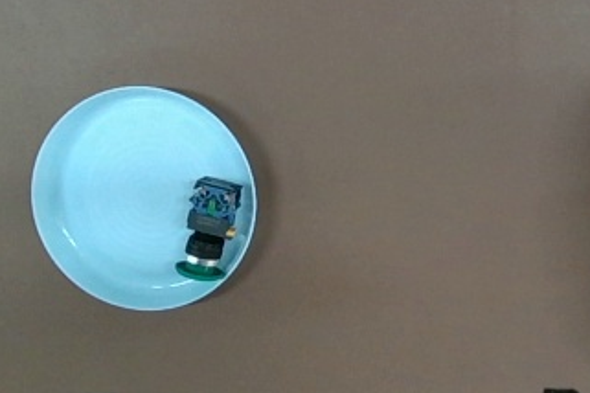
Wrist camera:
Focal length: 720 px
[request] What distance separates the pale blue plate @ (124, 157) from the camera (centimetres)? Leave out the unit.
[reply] 58.4
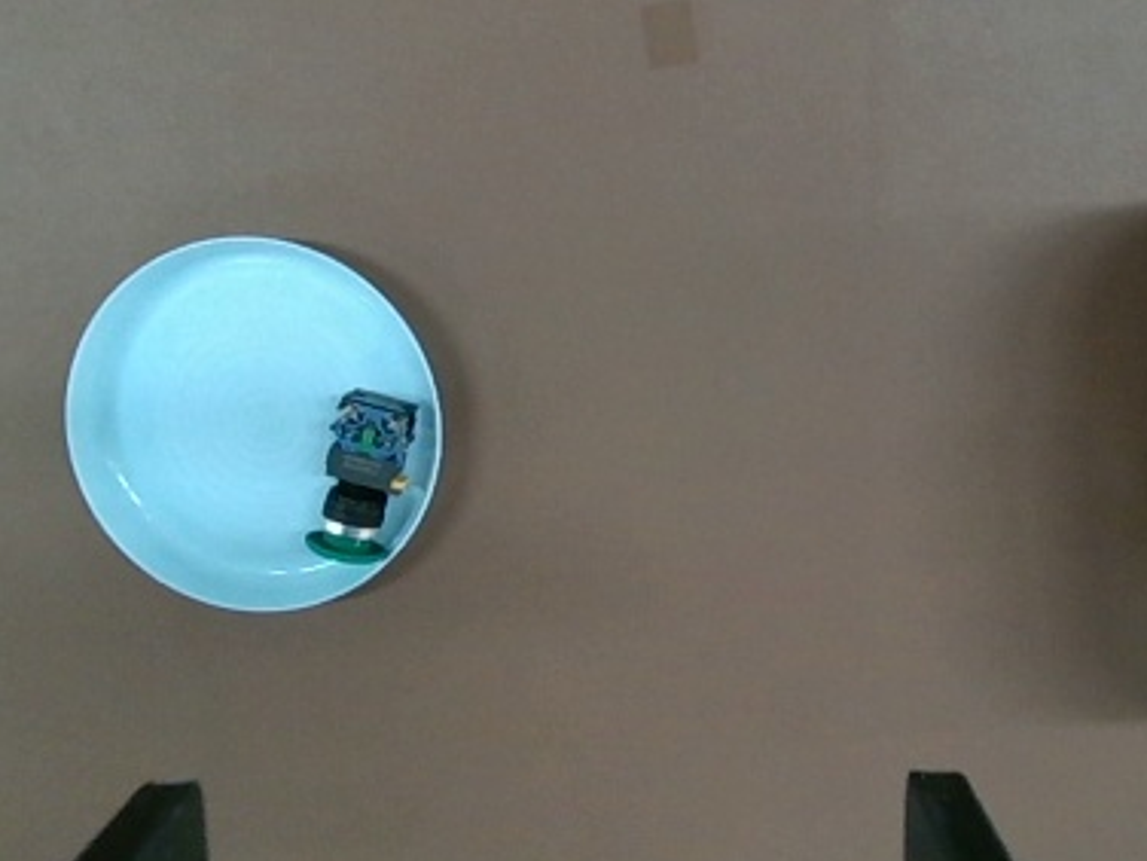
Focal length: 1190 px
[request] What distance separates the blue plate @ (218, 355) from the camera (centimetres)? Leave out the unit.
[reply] 58.0
